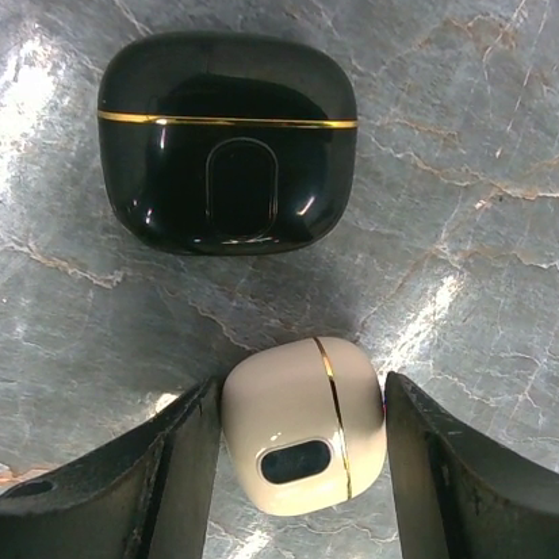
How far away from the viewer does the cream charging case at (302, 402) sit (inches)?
Close to 5.3 inches.
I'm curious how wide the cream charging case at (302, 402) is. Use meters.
Around 0.042 meters across.
